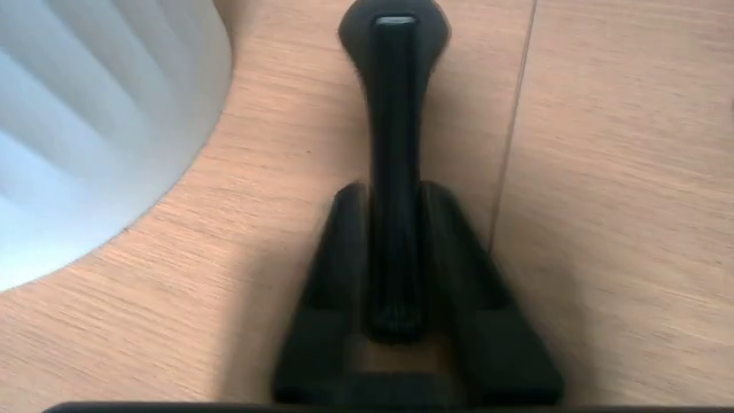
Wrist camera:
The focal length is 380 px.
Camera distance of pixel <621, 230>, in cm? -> Approx. 13.6 cm.
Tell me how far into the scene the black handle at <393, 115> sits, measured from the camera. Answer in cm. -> Approx. 12.2 cm.
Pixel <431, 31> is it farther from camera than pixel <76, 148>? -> Yep.
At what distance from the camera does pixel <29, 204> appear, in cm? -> Approx. 12.1 cm.
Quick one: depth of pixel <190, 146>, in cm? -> Approx. 15.2 cm.
